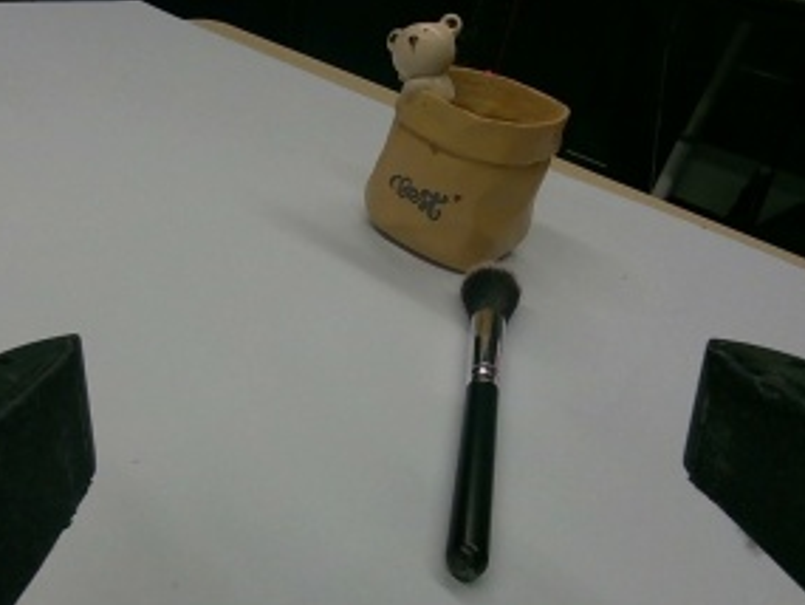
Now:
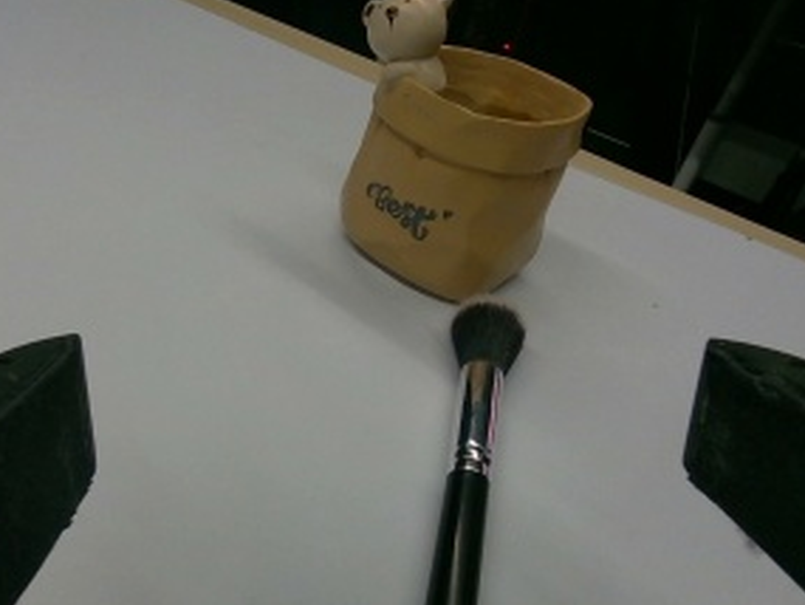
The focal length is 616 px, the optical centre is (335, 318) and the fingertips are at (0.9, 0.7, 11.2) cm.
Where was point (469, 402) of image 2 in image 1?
[479, 339]
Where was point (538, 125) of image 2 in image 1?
[527, 126]
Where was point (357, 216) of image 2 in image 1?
[381, 204]
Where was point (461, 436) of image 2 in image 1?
[474, 364]
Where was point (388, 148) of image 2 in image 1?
[408, 146]
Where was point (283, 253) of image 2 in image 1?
[320, 235]
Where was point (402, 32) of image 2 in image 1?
[421, 55]
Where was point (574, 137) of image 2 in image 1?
[556, 137]
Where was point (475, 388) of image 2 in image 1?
[484, 329]
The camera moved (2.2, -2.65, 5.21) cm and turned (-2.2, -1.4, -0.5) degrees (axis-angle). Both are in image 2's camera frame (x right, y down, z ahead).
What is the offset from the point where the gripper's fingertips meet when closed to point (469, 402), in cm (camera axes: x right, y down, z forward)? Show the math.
In image 1: (479, 339)
Lens distortion: small
Corrected for the turn = (479, 339) rotated by (2.2, 1.4, 0.5) degrees = (495, 317)
Shift in y = 317 − 402 = -85 px
Pixels from centre = 317 − 318 = -1 px
Depth = (focal length × move down − pixels from centre × move ahead) ÷ shift = (616 × (-2.65) − (-1) × 5.21) ÷ (-85) = (-1632.4 − (-5.21)) ÷ (-85) = -1627.19 ÷ (-85) = 19.1 cm
Right of the camera = (x − centre x) × depth ÷ focal length = (469 − 335) × 19.1 ÷ 616 = 4.2 cm
Down from the camera = (y − centre y) × depth ÷ focal length = (402 − 318) × 19.1 ÷ 616 = 2.6 cm
Offset = (right, down, depth) − fingertips = (4.2, 2.6, 19.1) − (0.9, 0.7, 11.2) = (3.3, 1.9, 7.9) cm
Between the fingers? no
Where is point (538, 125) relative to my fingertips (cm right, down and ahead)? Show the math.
In image 1: (527, 126)
Lens distortion: small
Corrected for the turn = (527, 126) rotated by (2.2, 1.4, 0.5) degrees = (548, 100)
Shift in y = 100 − 125 = -25 px
Pixels from centre = 100 − 318 = -218 px
Depth = (focal length × move down − pixels from centre × move ahead) ÷ shift = (616 × (-2.65) − (-218) × 5.21) ÷ (-25) = (-1632.4 − (-1135.78)) ÷ (-25) = -496.62 ÷ (-25) = 19.9 cm
Right of the camera = (x − centre x) × depth ÷ focal length = (538 − 335) × 19.9 ÷ 616 = 6.6 cm
Down from the camera = (y − centre y) × depth ÷ focal length = (125 − 318) × 19.9 ÷ 616 = -6.2 cm
Offset = (right, down, depth) − fingertips = (6.6, -6.2, 19.9) − (0.9, 0.7, 11.2) = (5.7, -6.9, 8.7) cm
Between the fingers? no
